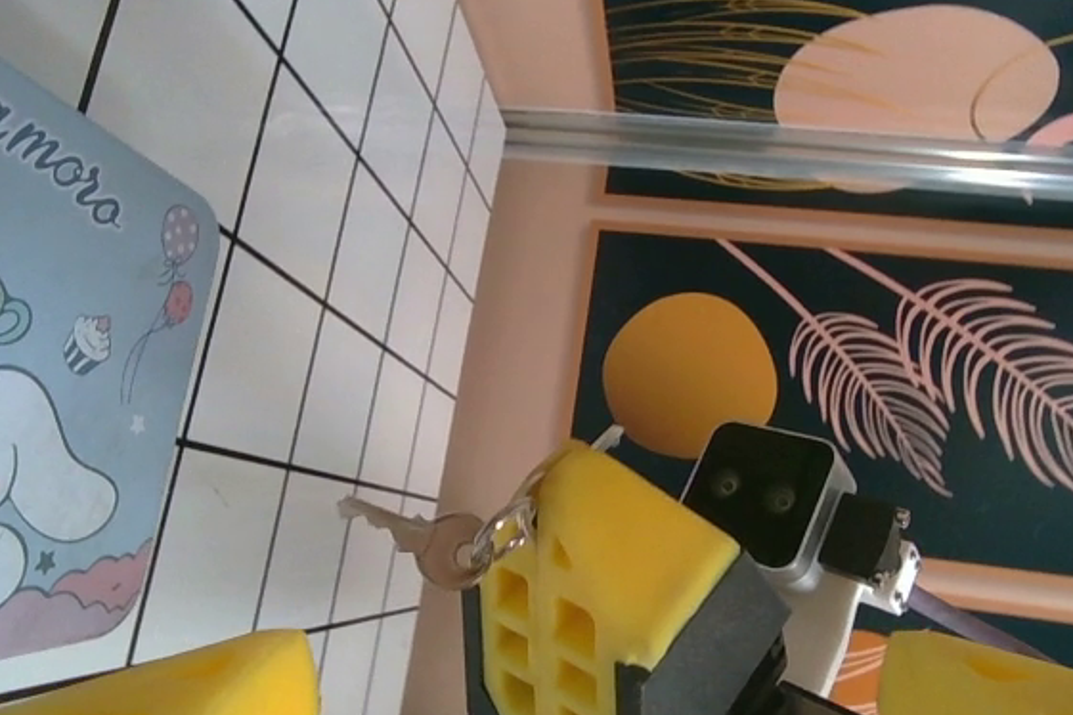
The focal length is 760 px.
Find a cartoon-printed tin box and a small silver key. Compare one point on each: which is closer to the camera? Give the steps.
Cartoon-printed tin box: pixel (98, 251), depth ≈ 18.7 cm
Small silver key: pixel (442, 545), depth ≈ 14.3 cm
Compare the depths: 14.3 < 18.7
Closer to the camera: small silver key
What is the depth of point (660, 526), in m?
0.14
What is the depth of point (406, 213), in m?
0.57
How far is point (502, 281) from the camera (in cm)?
80.6
